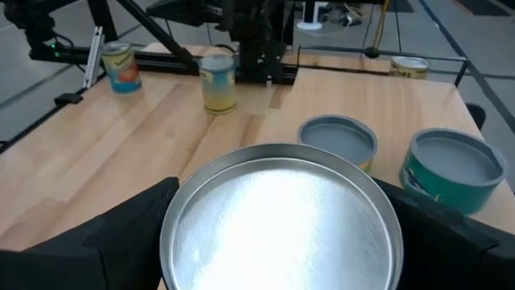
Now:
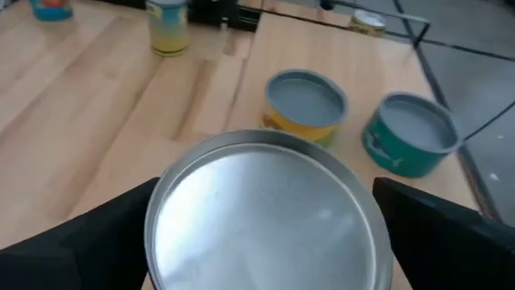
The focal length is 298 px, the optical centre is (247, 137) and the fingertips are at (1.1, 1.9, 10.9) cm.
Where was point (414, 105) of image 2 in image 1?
[452, 141]
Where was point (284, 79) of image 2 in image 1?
[315, 124]
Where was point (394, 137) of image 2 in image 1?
[429, 172]
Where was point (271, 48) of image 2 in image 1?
[306, 99]
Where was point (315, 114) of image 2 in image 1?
[345, 153]
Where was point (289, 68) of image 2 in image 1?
[323, 115]
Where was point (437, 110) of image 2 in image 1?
[477, 143]
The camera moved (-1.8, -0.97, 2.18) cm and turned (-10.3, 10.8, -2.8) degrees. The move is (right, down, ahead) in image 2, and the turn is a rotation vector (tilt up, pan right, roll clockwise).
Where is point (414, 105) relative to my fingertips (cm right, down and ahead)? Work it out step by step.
Match in image 1: (452, 141)
Lens distortion: small
With the camera's turn undone = (452, 141) rotated by (10.3, -10.8, 2.8) degrees = (380, 97)
Shift in x = 380 - 414 = -34 px
Pixels from centre = 380 - 247 = 133 px
Depth = (focal length * move right - pixels from centre * move ahead) / shift = (298 * (-1.8) - 133 * 2.18) / (-34) = (-536.4 - 289.94) / (-34) = -826.34 / (-34) = 24.3 cm
Right of the camera: about 13.8 cm
Down from the camera: about -2.6 cm
From the fingertips = (right, down, depth) - fingertips = (13.8, -2.6, 24.3) - (1.1, 1.9, 10.9) = (12.7, -4.5, 13.4) cm
Between the fingers? no
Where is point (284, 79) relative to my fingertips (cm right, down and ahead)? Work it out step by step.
Match in image 1: (315, 124)
Lens distortion: small
With the camera's turn undone = (315, 124) rotated by (10.3, -10.8, 2.8) degrees = (260, 72)
Shift in x = 260 - 284 = -24 px
Pixels from centre = 260 - 247 = 13 px
Depth = (focal length * move right - pixels from centre * move ahead) / shift = (298 * (-1.8) - 13 * 2.18) / (-24) = (-536.4 - 28.34) / (-24) = -564.74 / (-24) = 23.5 cm
Right of the camera = (x - centre x) * depth / focal length = (284 - 247) * 23.5 / 298 = 2.9 cm
Down from the camera = (y - centre y) * depth / focal length = (79 - 137) * 23.5 / 298 = -4.6 cm
From the fingertips = (right, down, depth) - fingertips = (2.9, -4.6, 23.5) - (1.1, 1.9, 10.9) = (1.8, -6.5, 12.6) cm
Between the fingers? no
